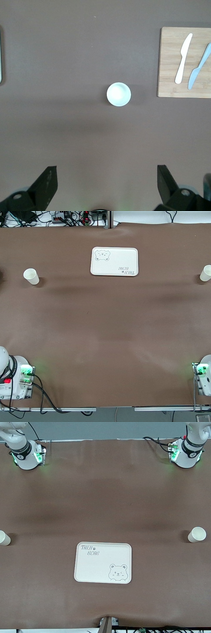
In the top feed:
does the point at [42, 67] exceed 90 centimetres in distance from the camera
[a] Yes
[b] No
[b] No

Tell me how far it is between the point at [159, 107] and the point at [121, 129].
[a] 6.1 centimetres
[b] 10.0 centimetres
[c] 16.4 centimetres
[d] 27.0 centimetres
[c] 16.4 centimetres

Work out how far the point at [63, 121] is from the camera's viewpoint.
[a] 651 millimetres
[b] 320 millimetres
[a] 651 millimetres

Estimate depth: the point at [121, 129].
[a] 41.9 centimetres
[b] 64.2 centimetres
[b] 64.2 centimetres

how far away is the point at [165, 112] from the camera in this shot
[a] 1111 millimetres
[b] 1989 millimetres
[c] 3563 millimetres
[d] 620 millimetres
[d] 620 millimetres

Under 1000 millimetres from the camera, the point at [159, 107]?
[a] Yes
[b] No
[a] Yes

